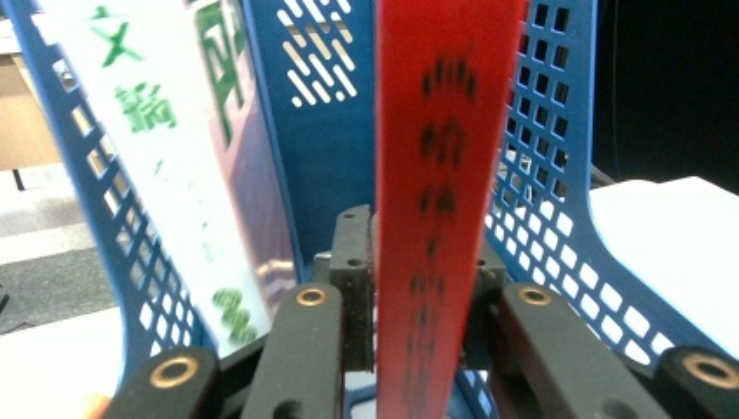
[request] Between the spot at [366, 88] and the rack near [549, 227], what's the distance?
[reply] About 164 mm.
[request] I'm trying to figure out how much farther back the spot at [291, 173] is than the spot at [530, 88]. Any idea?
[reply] About 62 mm.
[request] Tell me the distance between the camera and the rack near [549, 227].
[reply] About 252 mm.
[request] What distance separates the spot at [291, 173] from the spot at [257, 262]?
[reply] About 214 mm.
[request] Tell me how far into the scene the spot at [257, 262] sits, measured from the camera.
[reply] About 97 mm.
